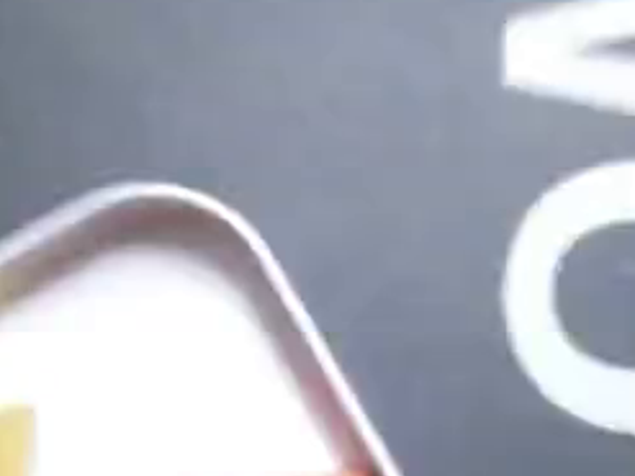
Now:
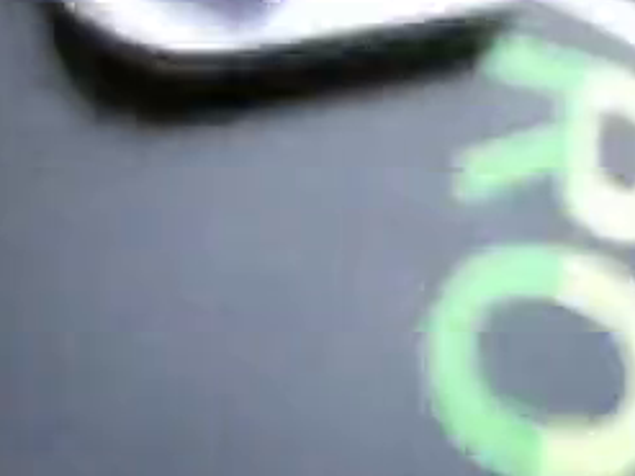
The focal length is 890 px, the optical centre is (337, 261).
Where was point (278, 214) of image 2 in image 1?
out of view
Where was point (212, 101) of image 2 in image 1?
out of view
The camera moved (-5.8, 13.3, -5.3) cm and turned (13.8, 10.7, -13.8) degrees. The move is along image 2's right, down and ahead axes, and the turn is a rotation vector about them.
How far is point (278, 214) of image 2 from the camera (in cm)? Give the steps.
Match in image 1: out of view, so can't triangulate
Estimated depth ~ 14.3 cm
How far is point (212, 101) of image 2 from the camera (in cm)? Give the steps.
Match in image 1: out of view, so can't triangulate
Estimated depth ~ 14.6 cm
